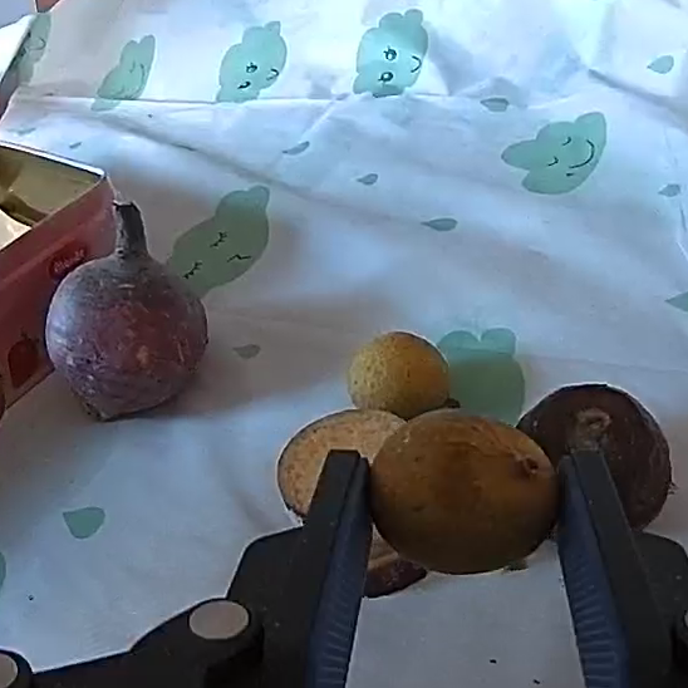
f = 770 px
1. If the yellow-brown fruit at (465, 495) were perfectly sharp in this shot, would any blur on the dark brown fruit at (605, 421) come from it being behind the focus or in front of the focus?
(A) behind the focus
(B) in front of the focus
(A)
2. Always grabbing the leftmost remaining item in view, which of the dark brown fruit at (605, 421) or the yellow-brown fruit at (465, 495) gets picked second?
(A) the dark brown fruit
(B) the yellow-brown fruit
(A)
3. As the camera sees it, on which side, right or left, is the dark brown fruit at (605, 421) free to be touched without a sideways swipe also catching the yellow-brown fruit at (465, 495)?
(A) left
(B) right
(B)
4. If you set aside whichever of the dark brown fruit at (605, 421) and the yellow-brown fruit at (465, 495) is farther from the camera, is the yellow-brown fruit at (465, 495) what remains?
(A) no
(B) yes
(B)
